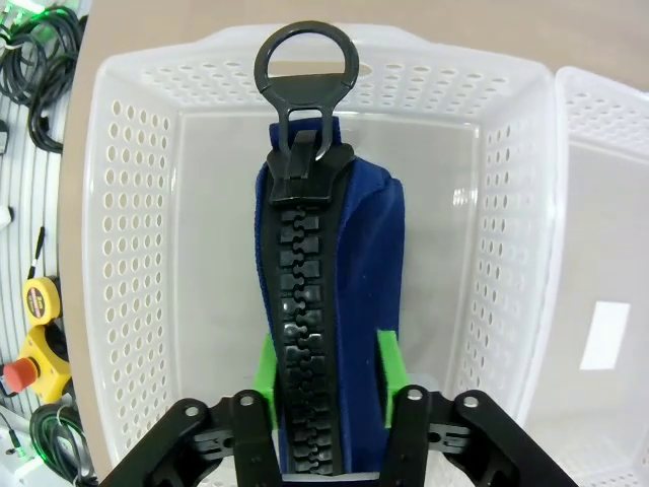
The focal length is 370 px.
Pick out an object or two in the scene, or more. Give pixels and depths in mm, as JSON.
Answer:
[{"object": "upright pouch", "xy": [367, 254], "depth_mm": 148}]

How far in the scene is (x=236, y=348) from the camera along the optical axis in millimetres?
229

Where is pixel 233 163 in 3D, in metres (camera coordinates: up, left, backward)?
(0.053, 0.055, -0.215)

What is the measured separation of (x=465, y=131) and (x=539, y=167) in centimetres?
6.8

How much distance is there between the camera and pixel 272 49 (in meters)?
0.13

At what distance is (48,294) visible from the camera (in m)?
0.36

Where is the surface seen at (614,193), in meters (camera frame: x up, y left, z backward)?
(0.039, -0.195, -0.193)

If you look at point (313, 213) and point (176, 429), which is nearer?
point (176, 429)

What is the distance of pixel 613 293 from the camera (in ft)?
0.66

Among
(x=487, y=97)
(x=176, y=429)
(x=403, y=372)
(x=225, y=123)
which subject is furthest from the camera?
(x=225, y=123)

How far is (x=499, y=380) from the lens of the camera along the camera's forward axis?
0.16 m

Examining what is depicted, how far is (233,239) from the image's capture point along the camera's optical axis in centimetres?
22.2

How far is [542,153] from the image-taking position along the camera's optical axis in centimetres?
13.9

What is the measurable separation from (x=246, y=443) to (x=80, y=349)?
0.805ft

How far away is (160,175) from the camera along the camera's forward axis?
0.20m

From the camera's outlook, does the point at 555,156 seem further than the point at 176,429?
Yes

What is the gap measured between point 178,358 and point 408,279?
16.2cm

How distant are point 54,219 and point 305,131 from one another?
429 millimetres
